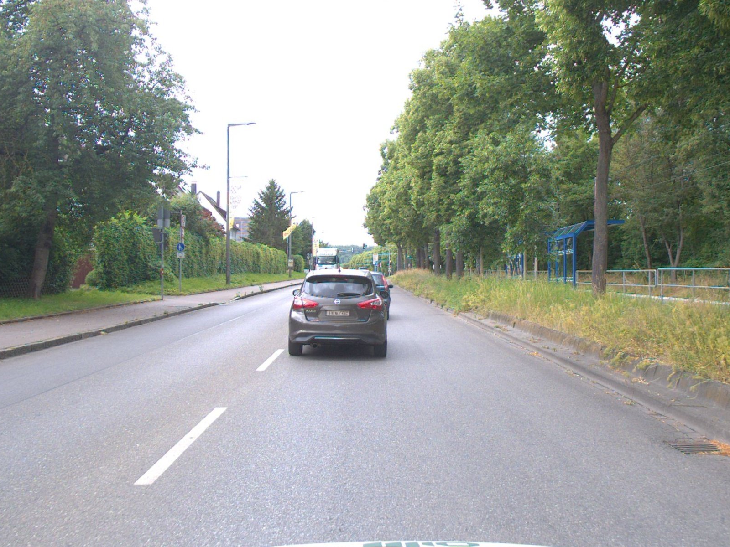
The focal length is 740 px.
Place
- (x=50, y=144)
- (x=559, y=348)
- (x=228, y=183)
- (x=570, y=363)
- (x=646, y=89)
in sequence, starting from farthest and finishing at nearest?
1. (x=228, y=183)
2. (x=50, y=144)
3. (x=559, y=348)
4. (x=570, y=363)
5. (x=646, y=89)

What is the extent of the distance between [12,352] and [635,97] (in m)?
11.8

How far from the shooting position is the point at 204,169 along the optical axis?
26.7 meters

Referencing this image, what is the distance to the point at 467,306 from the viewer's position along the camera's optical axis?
2624 centimetres

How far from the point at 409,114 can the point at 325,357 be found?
37157mm

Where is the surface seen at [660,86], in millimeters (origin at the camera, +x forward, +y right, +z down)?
(12135, 4929, -2965)

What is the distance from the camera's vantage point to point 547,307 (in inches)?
640

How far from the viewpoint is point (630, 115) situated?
1810 centimetres

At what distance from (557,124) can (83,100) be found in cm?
1382

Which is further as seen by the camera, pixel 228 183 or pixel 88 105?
pixel 228 183

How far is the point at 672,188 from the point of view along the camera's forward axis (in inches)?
1795

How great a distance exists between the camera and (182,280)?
145 feet

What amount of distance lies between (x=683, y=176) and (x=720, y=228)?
477 cm

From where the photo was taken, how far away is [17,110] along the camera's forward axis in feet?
83.9

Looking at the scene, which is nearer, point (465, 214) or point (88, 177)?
point (88, 177)

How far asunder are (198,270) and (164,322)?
91.7ft

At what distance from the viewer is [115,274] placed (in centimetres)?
3836

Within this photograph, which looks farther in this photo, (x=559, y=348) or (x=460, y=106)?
(x=460, y=106)

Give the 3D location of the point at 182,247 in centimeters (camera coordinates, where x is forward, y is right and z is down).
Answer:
(3871, -952, -130)

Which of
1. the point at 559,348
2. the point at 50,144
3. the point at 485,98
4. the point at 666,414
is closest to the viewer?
the point at 666,414

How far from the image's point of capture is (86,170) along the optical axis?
23.9m

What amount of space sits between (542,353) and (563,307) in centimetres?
193

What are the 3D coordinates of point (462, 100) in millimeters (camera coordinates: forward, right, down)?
(16916, 2243, -3800)
